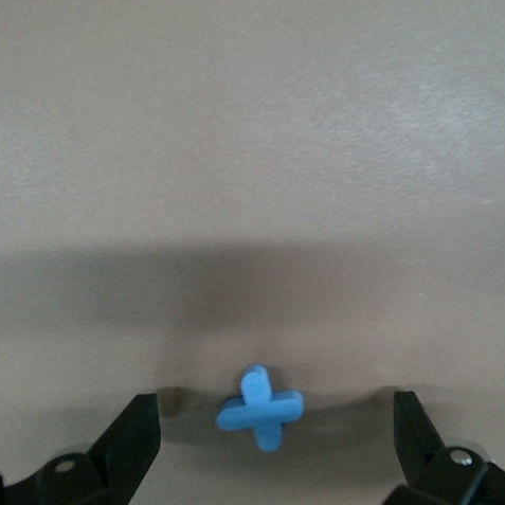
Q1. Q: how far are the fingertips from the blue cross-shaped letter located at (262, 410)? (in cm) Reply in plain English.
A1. The distance separating the blue cross-shaped letter located at (262, 410) from the fingertips is 2.3 centimetres.

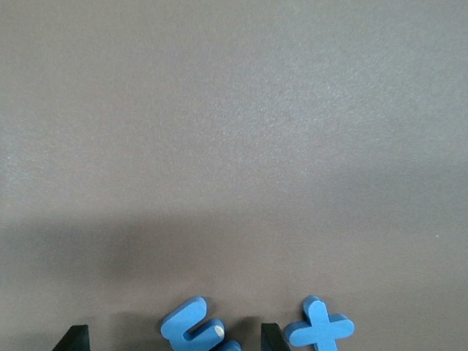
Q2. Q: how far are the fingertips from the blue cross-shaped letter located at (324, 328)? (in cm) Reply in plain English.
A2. The distance separating the blue cross-shaped letter located at (324, 328) from the fingertips is 7.0 centimetres.

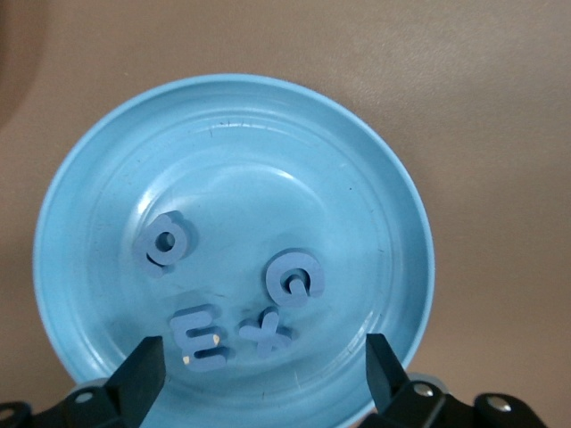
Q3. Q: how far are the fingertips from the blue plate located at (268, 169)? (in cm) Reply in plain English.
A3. The distance separating the blue plate located at (268, 169) from the fingertips is 8.6 centimetres.

